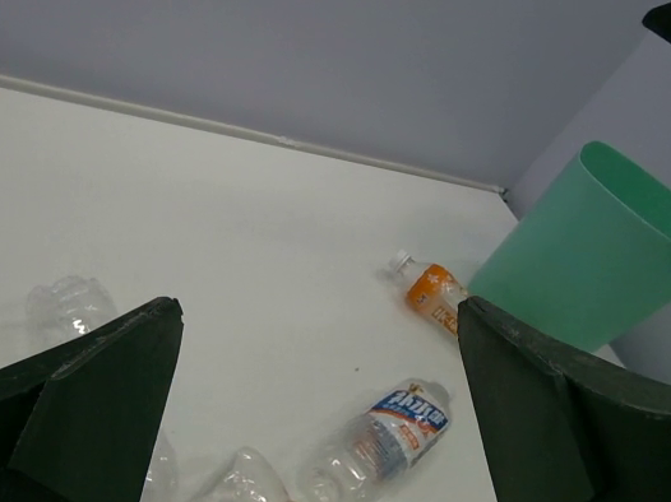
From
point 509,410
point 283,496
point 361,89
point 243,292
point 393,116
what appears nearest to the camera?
point 509,410

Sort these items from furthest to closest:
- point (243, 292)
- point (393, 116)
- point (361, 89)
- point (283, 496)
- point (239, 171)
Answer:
point (393, 116) > point (361, 89) > point (239, 171) > point (243, 292) > point (283, 496)

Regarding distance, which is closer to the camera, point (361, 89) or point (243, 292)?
point (243, 292)

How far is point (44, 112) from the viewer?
597mm

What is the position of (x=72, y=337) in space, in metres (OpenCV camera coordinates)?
(-0.208, 0.068, 0.393)

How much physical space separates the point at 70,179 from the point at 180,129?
19.1cm

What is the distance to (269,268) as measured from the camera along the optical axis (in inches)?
23.39

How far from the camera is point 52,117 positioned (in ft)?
1.96

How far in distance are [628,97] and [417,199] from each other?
0.44 meters

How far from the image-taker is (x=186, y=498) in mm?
385

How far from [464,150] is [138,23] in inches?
24.19

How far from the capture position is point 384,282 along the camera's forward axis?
2.212 ft

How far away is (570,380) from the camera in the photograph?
0.08m

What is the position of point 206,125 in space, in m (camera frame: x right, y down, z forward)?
(-0.189, -0.184, 0.729)

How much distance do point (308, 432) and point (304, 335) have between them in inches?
4.35

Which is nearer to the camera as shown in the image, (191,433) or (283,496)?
(283,496)

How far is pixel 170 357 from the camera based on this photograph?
14.1cm

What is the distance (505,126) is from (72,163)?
75.1 cm

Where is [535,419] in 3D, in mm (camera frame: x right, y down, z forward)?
(39, 33, 96)

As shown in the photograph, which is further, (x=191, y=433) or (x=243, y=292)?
(x=243, y=292)

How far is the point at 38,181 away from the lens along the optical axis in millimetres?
525

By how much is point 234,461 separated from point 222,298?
0.19m

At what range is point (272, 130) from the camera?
31.50 inches
